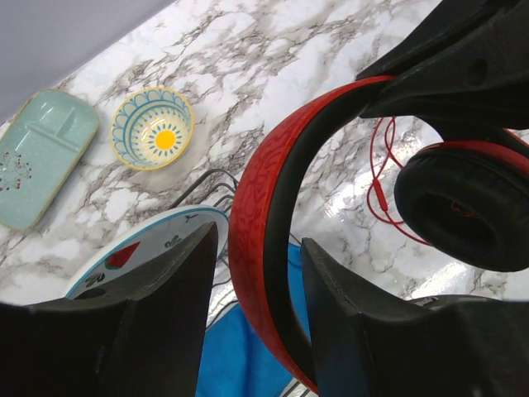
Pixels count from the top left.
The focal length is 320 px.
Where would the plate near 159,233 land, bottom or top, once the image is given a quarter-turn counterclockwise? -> Bottom
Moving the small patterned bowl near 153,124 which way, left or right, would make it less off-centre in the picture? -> Right
